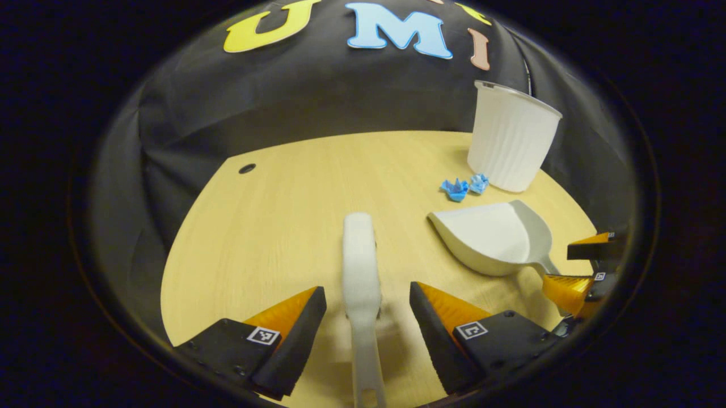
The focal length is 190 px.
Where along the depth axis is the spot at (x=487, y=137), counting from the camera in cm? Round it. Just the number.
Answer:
29
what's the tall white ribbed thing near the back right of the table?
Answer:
It's a white plastic bin.
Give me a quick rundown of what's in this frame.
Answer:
A fisheye view of a light wood table with a white brush between the near gripper's fingers, a second gripper at the dustpan handle, blue scraps and a white bin, with colored letters on a dark backdrop.
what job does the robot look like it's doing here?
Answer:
Sweeping up crumpled blue scraps
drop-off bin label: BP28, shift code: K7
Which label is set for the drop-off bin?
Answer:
The drop-off bin label is BP28.
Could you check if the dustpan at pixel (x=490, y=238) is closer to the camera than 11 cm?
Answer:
no
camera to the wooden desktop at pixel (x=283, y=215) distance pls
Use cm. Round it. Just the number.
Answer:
28
